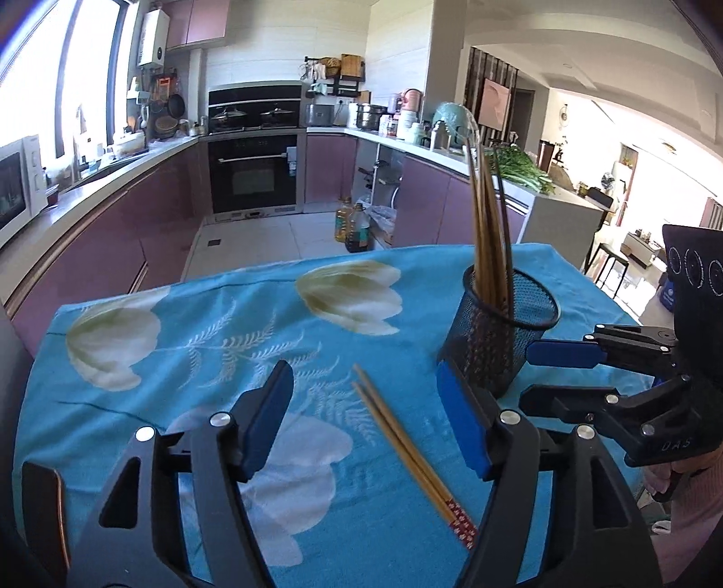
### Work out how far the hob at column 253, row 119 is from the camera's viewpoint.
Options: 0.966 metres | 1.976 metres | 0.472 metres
1.976 metres

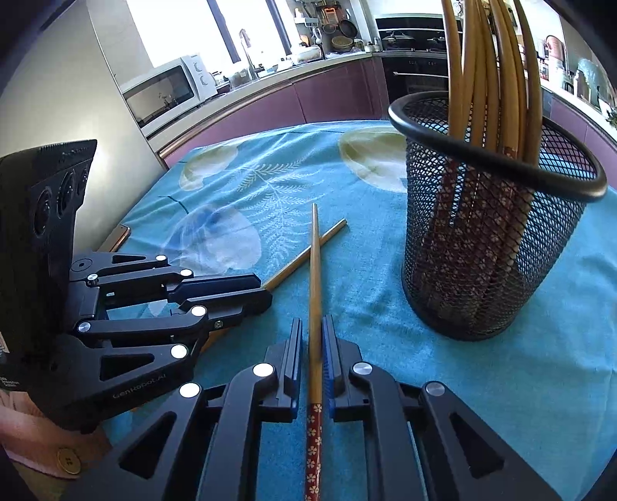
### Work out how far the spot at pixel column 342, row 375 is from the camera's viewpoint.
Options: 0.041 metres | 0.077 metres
0.077 metres

